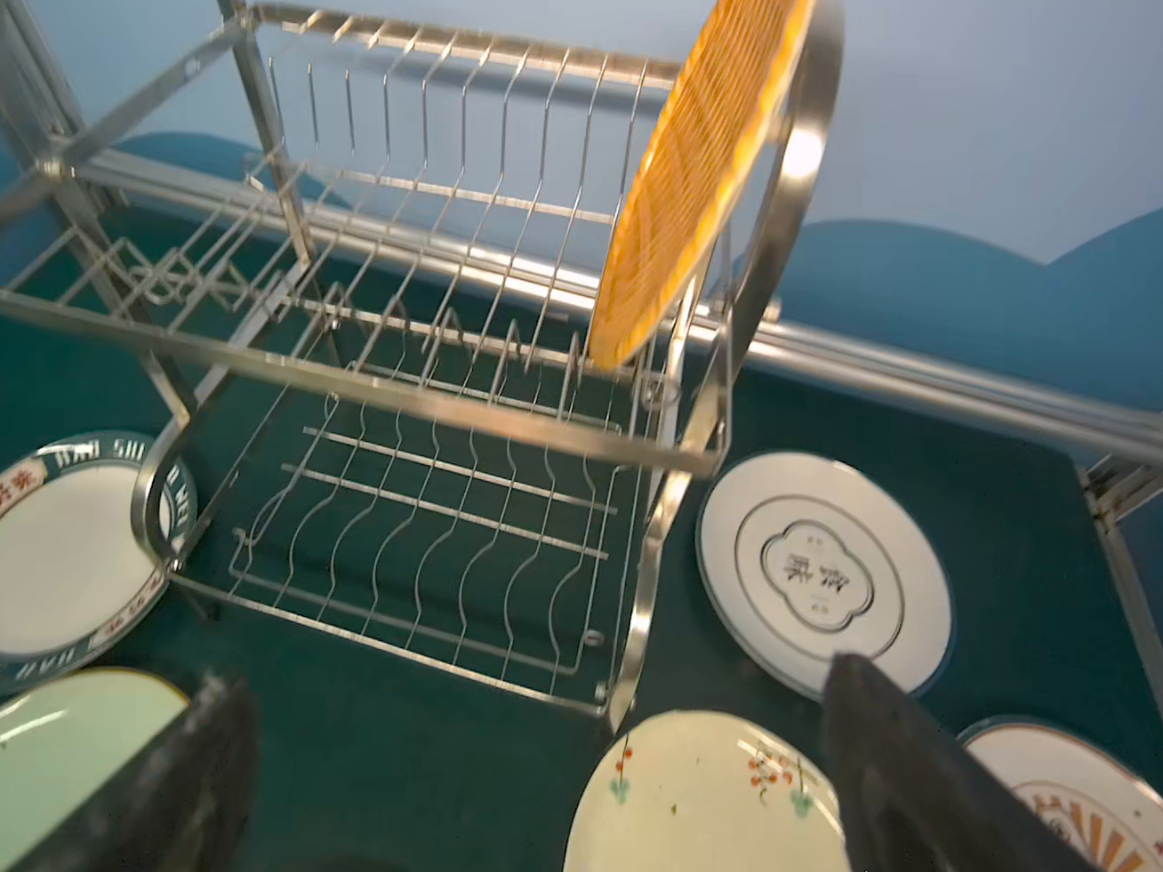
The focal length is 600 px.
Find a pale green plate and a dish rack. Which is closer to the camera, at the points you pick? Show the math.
Pale green plate: at (19, 772), depth ~ 39.3 cm
Dish rack: at (445, 501), depth ~ 52.9 cm
Comparison: 39.3 < 52.9
Closer: pale green plate
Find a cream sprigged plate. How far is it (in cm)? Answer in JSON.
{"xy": [707, 842], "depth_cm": 37.9}
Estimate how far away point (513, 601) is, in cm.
47.8
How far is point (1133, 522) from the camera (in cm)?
55.5
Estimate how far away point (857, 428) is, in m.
0.598
